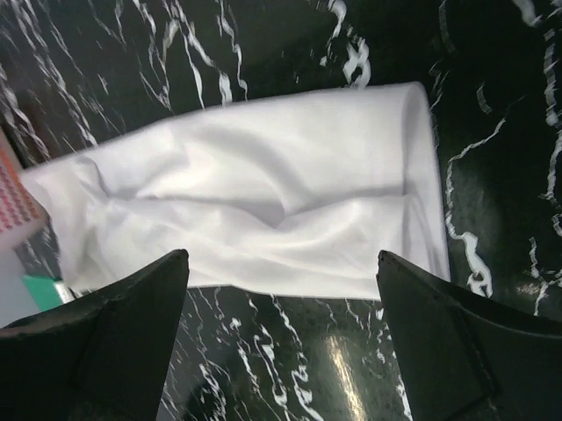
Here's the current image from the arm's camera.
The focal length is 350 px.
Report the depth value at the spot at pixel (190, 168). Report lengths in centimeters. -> 30.6 cm
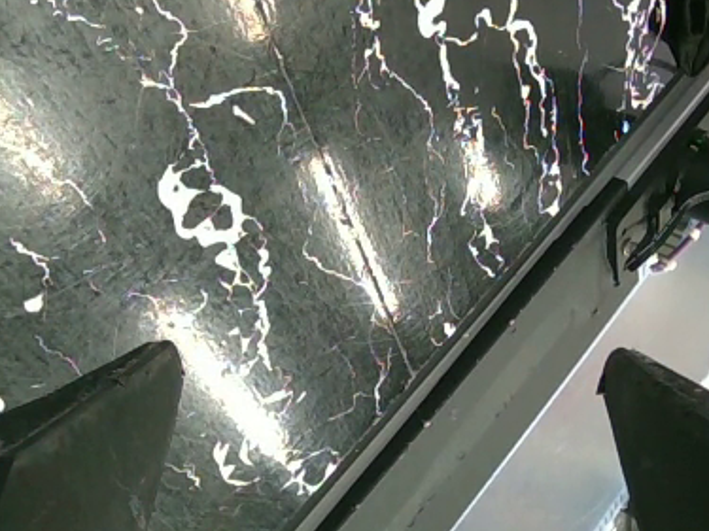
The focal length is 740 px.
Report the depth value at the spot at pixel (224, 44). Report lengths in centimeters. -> 24.1 cm
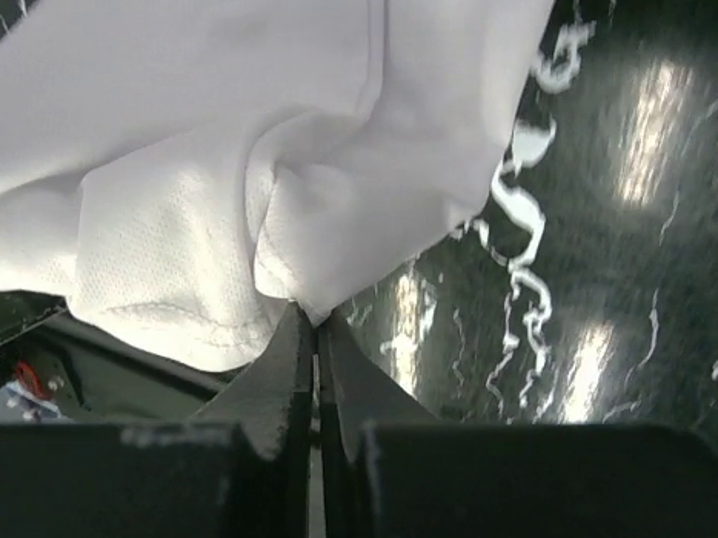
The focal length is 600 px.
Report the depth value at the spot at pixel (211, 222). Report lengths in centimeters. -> 14.2 cm
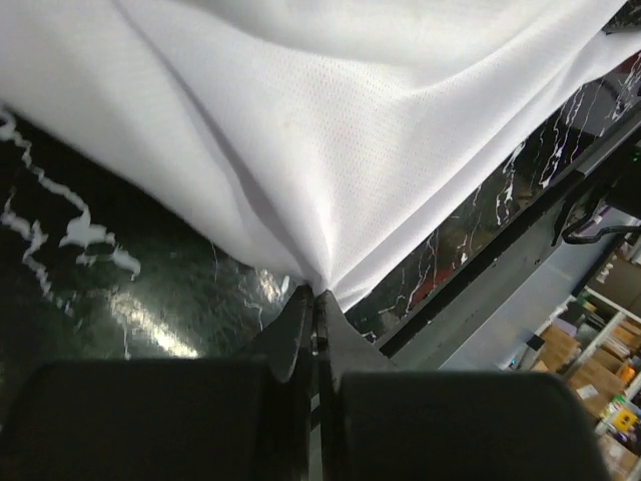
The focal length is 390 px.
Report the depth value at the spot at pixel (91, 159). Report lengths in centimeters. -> 9.4 cm
